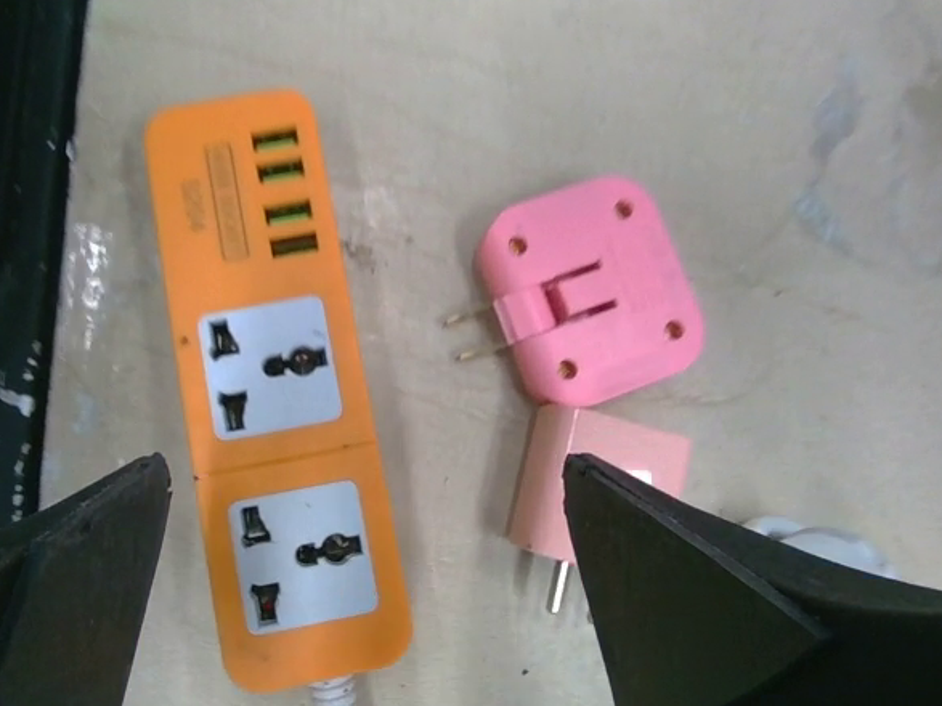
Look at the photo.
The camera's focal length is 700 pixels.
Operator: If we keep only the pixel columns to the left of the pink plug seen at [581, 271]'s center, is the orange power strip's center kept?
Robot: yes
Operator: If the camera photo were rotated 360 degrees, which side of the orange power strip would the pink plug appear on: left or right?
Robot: right
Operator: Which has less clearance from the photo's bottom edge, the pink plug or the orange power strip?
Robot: the orange power strip
